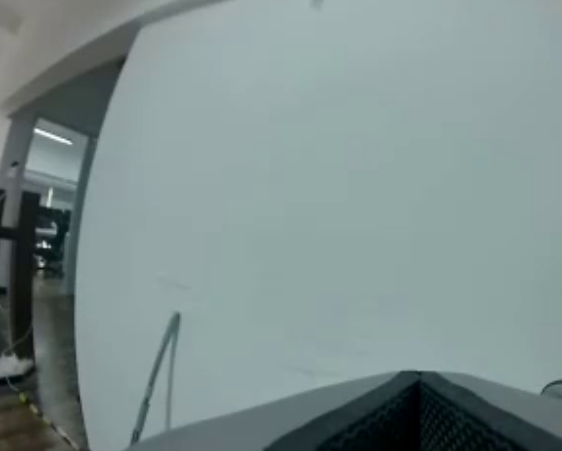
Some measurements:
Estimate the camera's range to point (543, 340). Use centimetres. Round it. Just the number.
42

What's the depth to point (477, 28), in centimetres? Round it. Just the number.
58

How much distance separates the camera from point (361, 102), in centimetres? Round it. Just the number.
71

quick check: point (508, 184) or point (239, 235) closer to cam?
point (508, 184)

